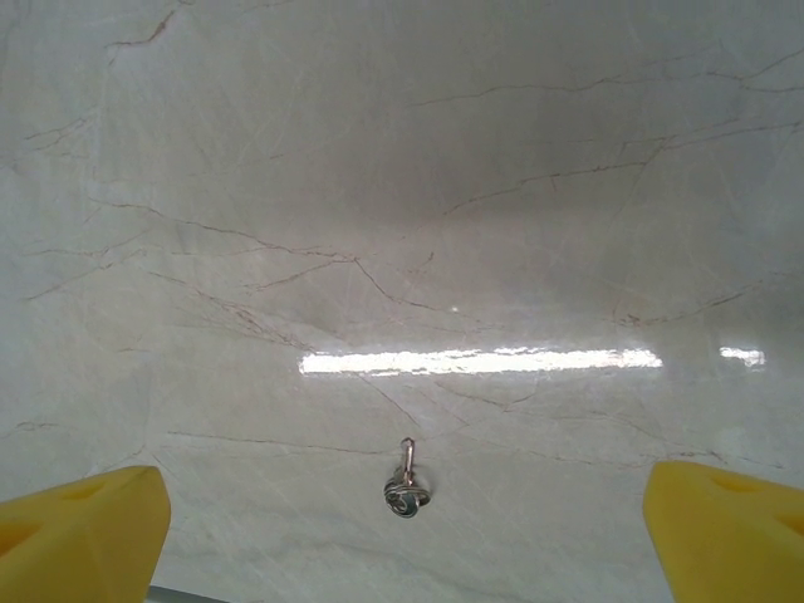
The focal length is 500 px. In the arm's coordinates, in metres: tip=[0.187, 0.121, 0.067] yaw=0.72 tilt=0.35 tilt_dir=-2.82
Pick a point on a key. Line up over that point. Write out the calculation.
Key: at (405, 483)
Going straight down, the gripper lands at: (468, 359)
Gap right in the image ≈ -0.020 m
Gap up in the image ≈ -0.050 m
Image right, in the arm's axes = (cos(yaw), sin(yaw)) = (cos(0.72), sin(0.72)) = (0.752, 0.659)
Image up, in the arm's axes = (-sin(yaw), cos(yaw)) = (-0.659, 0.752)
Move = gap right · image right + gap up · image up = -0.020 · (0.752, 0.659) + (-0.050) · (-0.659, 0.752) = (0.018, -0.051) m
New position = tip + move = (0.187, 0.121) + (0.018, -0.051) = (0.205, 0.070) m
Length of the move = √(0.018² + (-0.051)²) = 0.054 m
Already lined up (within 0.02 m)? 0.054 ≥ 0.02, so no
